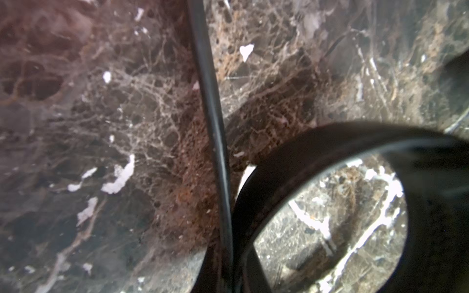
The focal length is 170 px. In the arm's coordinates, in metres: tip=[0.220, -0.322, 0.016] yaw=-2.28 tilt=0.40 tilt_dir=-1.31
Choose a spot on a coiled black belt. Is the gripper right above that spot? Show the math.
Coiled black belt: at (233, 266)
Spot straight below the gripper: (231, 236)
Offset right in the picture ≈ -0.004 m
Offset up in the picture ≈ 0.003 m
Picture right, in the arm's axes = (cos(yaw), sin(yaw)) = (cos(-2.28), sin(-2.28)) = (-0.651, -0.759)
Picture up, in the arm's axes = (-sin(yaw), cos(yaw)) = (0.759, -0.651)
Move = offset right × picture right + offset up × picture up = -0.004 × (-0.651, -0.759) + 0.003 × (0.759, -0.651) = (0.005, 0.001) m
Goal = tip + move = (0.220, -0.322) + (0.005, 0.001) = (0.225, -0.321) m
Distance to move = √(0.005² + 0.001²) = 0.005 m
Lined up (within 0.02 m)? 0.005 < 0.02, so yes
